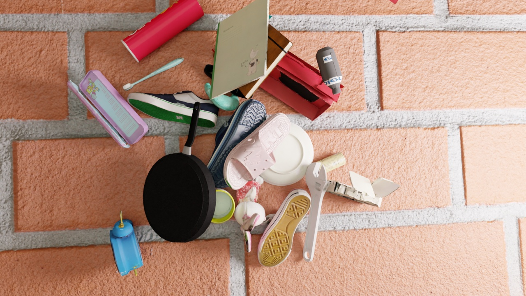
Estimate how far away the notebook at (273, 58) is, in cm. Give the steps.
Edges: (279, 32), (242, 98)
Actual size across the view ≈ 18.9 cm
Size in the image = √((279 − 242)² + (98 − 32)²) = 76 px
Focal length ≈ 380 px
Distance from the camera = focal length × actual size ÷ size in the image = 380 × 18.9 ÷ 76 = 94.5 cm
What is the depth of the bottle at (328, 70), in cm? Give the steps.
Edges: (323, 47), (337, 93)
Actual size across the view ≈ 11.4 cm
Size in the image = √((337 − 323)² + (93 − 47)²) = 48 px
Distance from the camera = focal length × actual size ÷ size in the image = 380 × 11.4 ÷ 48 = 90.2 cm
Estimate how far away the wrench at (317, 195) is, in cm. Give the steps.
Edges: (316, 162), (313, 258)
Actual size across the view ≈ 26.1 cm
Size in the image = √((316 − 313)² + (258 − 162)²) = 96 px
Distance from the camera = focal length × actual size ÷ size in the image = 380 × 26.1 ÷ 96 = 103.3 cm
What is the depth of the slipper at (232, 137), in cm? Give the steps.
Edges: (262, 104), (215, 187)
Actual size across the view ≈ 25.3 cm
Size in the image = √((262 − 215)² + (187 − 104)²) = 95 px
Distance from the camera = focal length × actual size ÷ size in the image = 380 × 25.3 ÷ 95 = 101.2 cm
